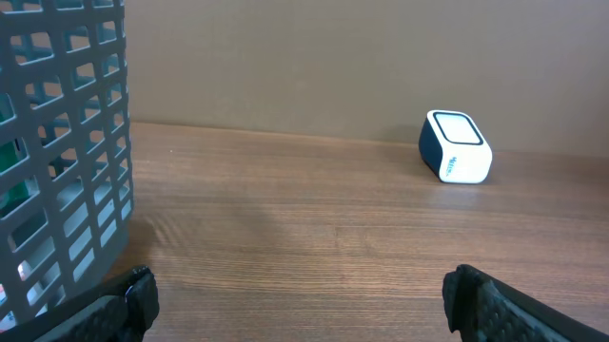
To center on the grey basket @ [67, 181], the arm must translate left.
The distance from the camera to the grey basket @ [67, 181] comes out to 20.5 centimetres.
